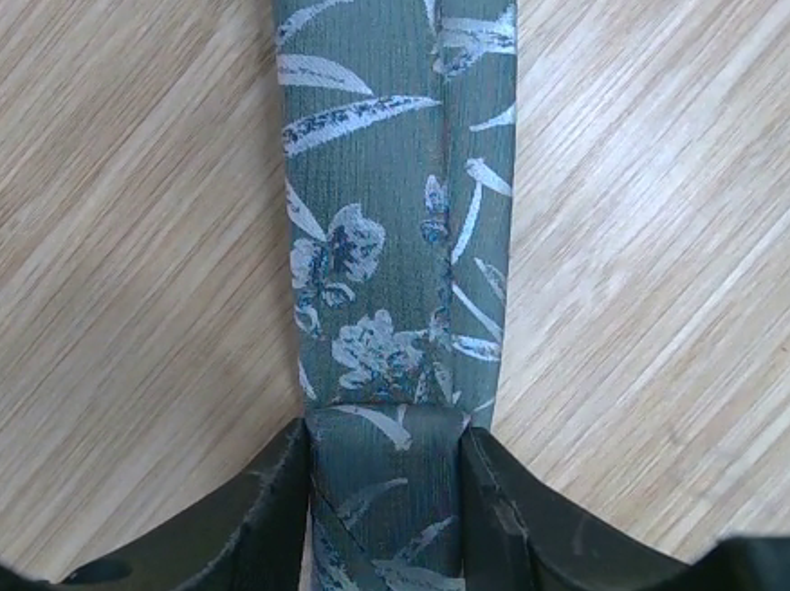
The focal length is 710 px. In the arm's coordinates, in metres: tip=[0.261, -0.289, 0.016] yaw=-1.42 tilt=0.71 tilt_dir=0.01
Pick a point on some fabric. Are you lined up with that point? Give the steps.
Fabric: pixel (394, 0)
Where the gripper would land, going straight down: (386, 432)
Offset right in the picture ≈ 0.001 m
Offset up in the picture ≈ 0.083 m
Picture right, in the arm's axes = (cos(yaw), sin(yaw)) = (cos(-1.42), sin(-1.42)) = (0.150, -0.989)
Picture up, in the arm's axes = (-sin(yaw), cos(yaw)) = (0.989, 0.150)
Move = offset right * picture right + offset up * picture up = 0.001 * (0.150, -0.989) + 0.083 * (0.989, 0.150) = (0.082, 0.011) m
Goal = tip + move = (0.261, -0.289) + (0.082, 0.011) = (0.343, -0.278) m
Distance to move = sqrt(0.082^2 + 0.011^2) = 0.083 m
Lined up (within 0.02 m)? 0.083 >= 0.02, so no
